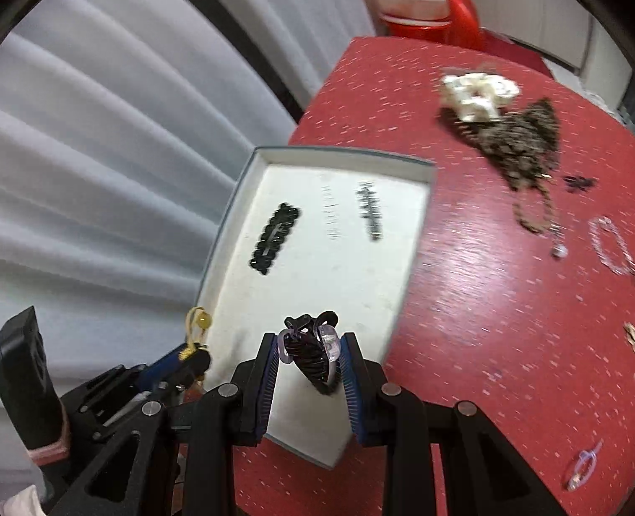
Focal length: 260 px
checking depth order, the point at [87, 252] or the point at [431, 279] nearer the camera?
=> point at [431, 279]
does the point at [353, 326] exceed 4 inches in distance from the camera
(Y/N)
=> Y
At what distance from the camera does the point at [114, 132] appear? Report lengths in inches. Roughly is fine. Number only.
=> 9
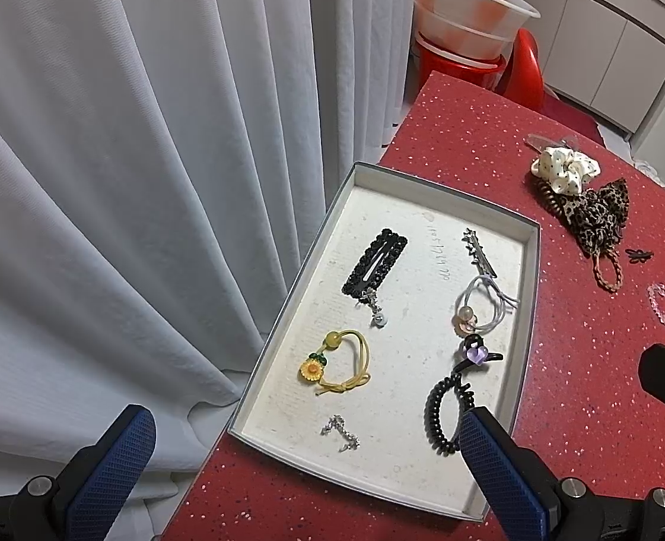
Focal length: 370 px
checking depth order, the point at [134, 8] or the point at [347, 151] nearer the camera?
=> point at [134, 8]
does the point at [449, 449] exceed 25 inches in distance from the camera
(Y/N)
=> N
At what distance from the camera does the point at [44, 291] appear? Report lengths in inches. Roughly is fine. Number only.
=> 11
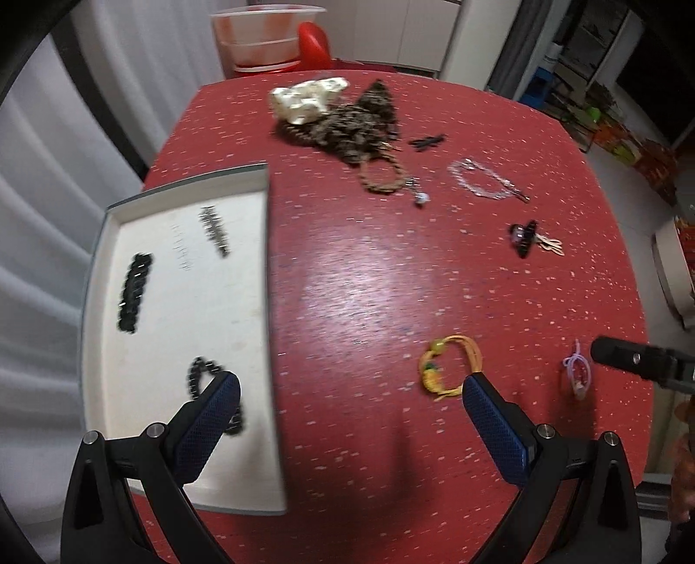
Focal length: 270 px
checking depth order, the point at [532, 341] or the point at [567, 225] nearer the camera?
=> point at [532, 341]
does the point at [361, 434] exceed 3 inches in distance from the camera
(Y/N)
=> Y
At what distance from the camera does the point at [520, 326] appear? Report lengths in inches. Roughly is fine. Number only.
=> 9
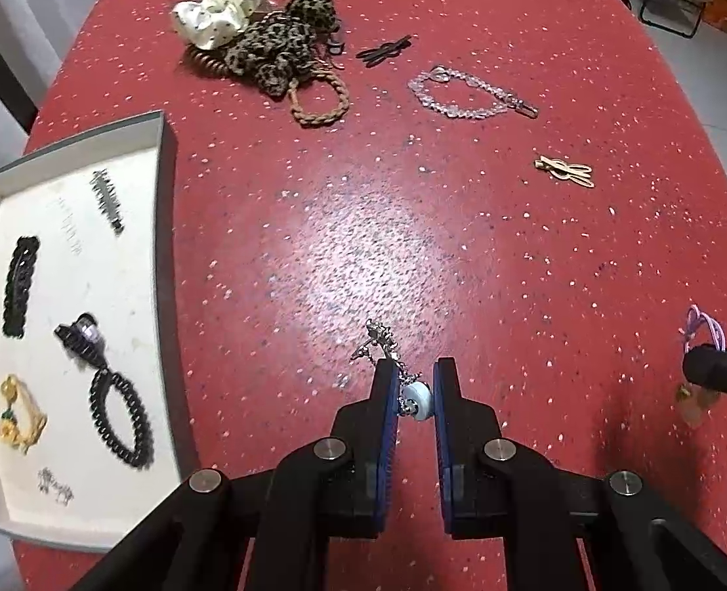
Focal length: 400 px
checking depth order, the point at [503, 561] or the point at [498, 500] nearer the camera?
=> point at [498, 500]
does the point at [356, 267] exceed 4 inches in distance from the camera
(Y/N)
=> Y
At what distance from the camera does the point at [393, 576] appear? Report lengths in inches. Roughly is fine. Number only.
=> 8
